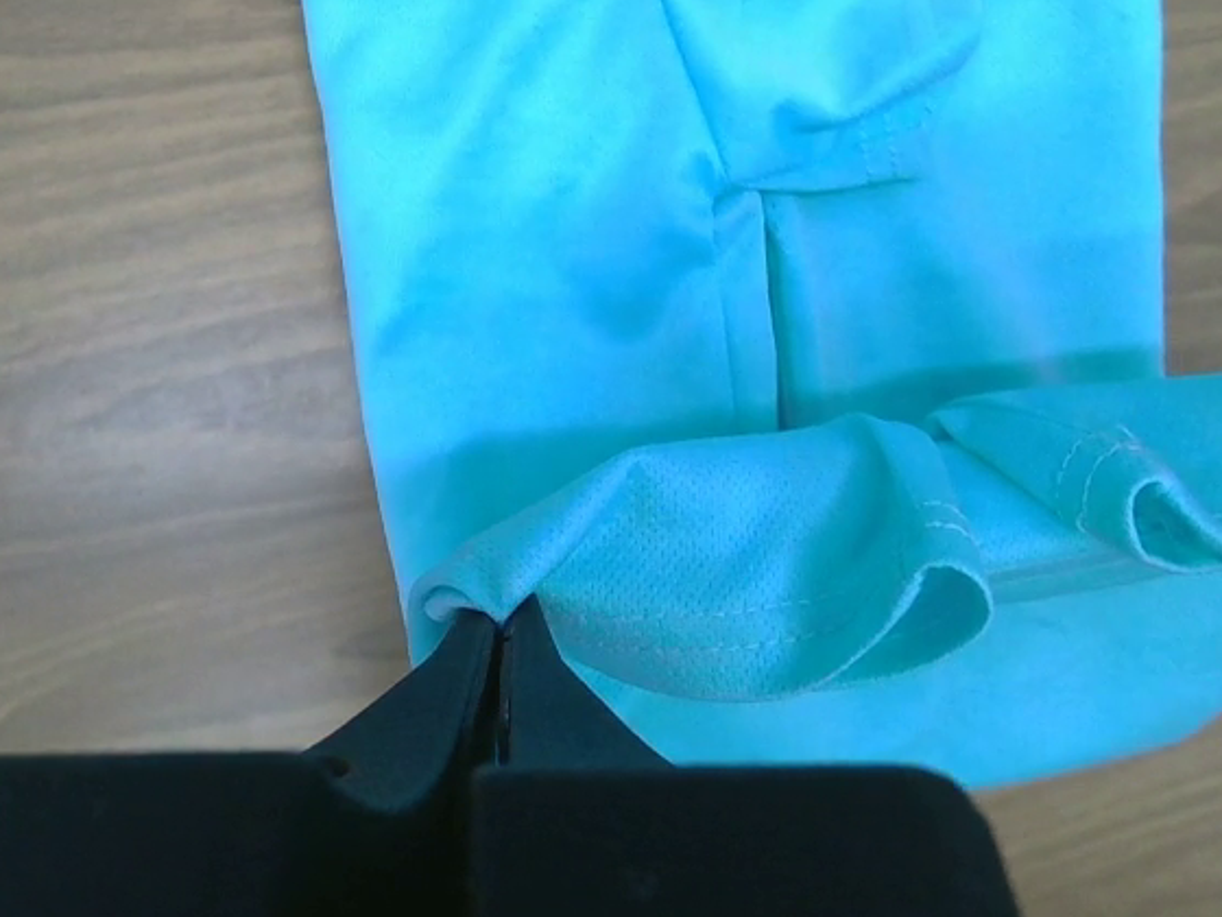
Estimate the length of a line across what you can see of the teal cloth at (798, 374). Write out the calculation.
Actual span ≈ 21.8 cm
Opposite edges: (358, 374), (1159, 374)
Apparent span = 1159 − 358 = 801 px
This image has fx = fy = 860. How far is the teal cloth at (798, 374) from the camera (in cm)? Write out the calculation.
Distance from the camera = focal length × actual span / apparent span = 860 × 21.8 / 801 = 23.4 cm
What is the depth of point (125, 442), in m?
0.217
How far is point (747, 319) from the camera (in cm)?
21.7
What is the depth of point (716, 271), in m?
0.215
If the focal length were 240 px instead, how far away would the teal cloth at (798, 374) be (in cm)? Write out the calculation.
Distance from the camera = focal length × actual span / apparent span = 240 × 21.8 / 801 = 6.5 cm
